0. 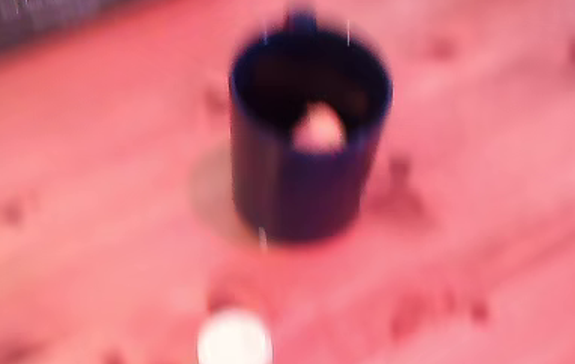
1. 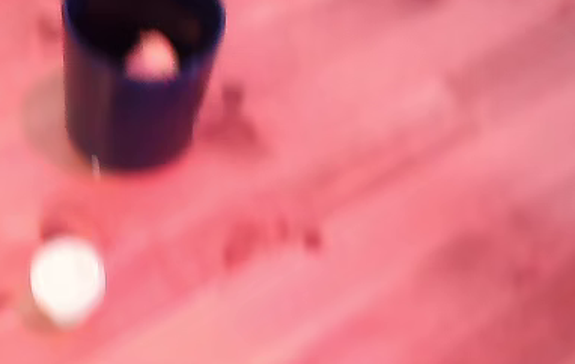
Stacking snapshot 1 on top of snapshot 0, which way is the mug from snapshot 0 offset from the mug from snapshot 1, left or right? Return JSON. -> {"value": "right"}
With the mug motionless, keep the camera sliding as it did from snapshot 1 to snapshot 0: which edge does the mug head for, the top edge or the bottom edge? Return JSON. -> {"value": "the bottom edge"}
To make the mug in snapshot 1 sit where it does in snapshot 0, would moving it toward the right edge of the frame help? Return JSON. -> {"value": "yes"}
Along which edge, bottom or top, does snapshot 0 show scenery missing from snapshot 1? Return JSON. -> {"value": "top"}
